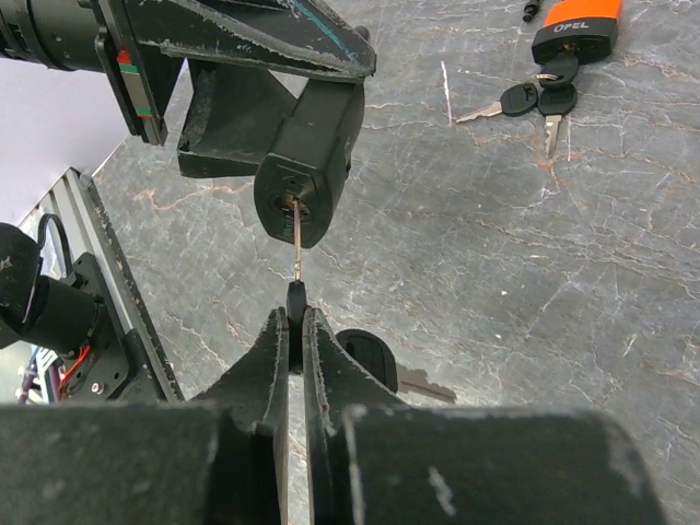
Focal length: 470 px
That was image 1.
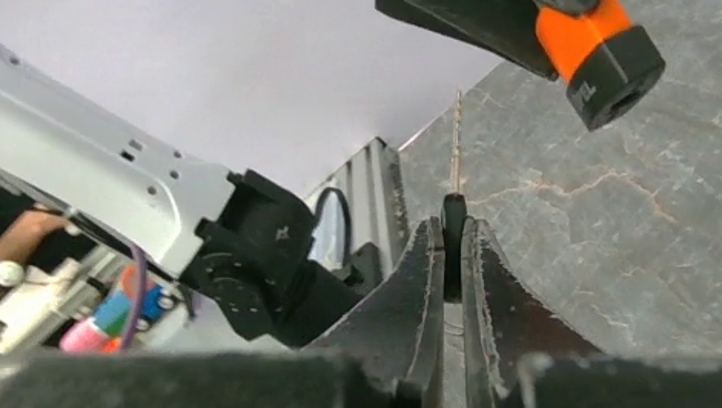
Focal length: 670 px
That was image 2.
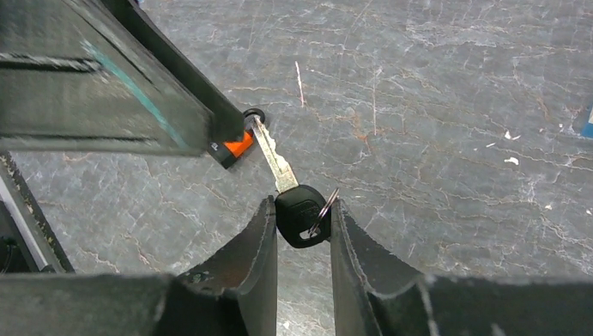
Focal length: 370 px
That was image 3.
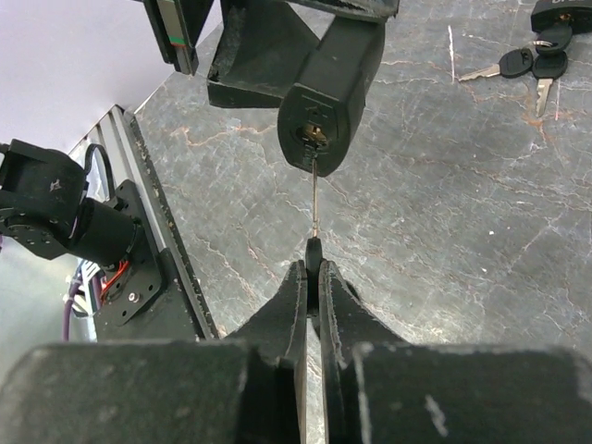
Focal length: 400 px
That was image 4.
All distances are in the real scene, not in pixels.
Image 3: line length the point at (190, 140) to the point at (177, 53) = 72 mm
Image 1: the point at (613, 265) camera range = 262 mm
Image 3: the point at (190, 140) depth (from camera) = 108 mm
